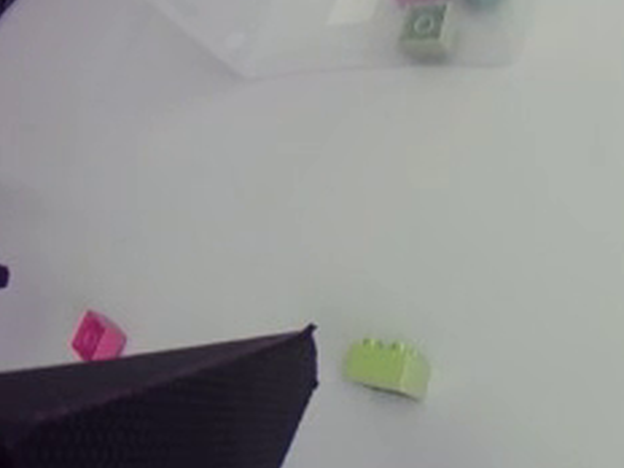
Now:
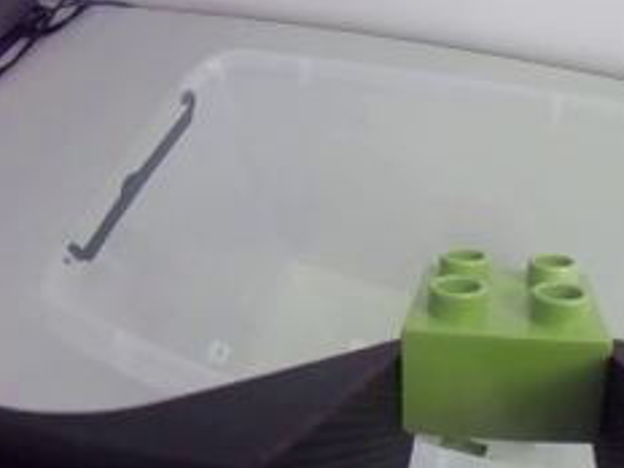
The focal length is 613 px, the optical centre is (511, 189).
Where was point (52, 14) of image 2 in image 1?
out of view
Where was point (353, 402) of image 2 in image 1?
on the gripper
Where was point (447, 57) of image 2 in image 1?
out of view
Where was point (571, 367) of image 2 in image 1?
moved
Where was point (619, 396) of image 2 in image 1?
on the gripper
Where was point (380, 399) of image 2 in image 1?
on the gripper
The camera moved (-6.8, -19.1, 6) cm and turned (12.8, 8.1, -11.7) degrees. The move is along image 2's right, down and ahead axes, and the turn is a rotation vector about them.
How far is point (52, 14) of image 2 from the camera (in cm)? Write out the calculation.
In image 1: out of view, so can't triangulate
Depth ≈ 69.9 cm
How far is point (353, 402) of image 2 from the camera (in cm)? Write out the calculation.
In image 1: it moves with the camera, so can't triangulate
Depth ≈ 6.7 cm
